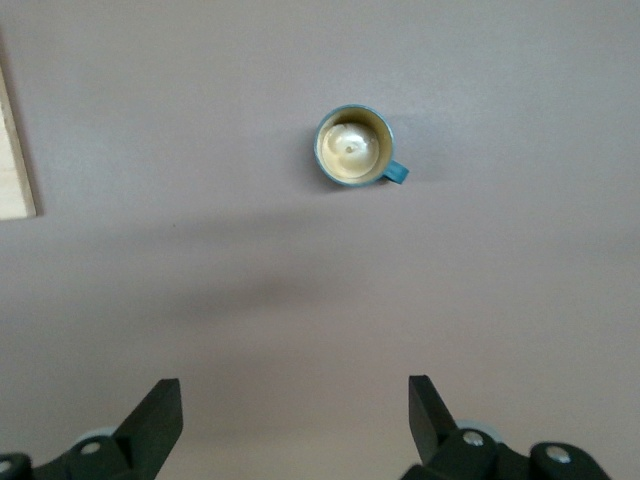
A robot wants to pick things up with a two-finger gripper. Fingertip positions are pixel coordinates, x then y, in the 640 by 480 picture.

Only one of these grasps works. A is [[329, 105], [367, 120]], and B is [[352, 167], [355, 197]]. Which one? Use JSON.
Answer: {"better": "B", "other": "finger_hits_object"}

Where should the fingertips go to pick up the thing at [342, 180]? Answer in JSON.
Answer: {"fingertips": [[361, 146], [404, 124]]}

